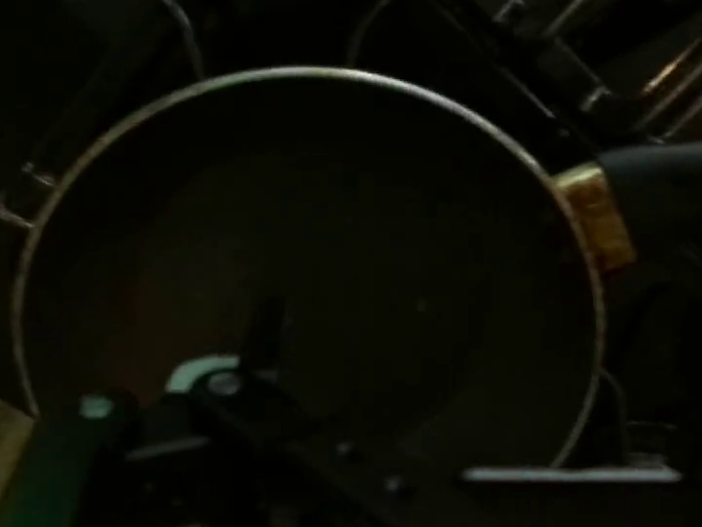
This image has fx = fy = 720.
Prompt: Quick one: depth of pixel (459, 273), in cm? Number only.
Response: 27.2

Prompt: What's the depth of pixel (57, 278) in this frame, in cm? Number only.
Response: 24.2

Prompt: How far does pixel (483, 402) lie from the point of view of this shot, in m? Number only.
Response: 0.284

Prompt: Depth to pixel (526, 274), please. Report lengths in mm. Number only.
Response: 256

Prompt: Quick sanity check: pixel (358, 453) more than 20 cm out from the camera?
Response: no

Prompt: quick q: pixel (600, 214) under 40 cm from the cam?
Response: yes

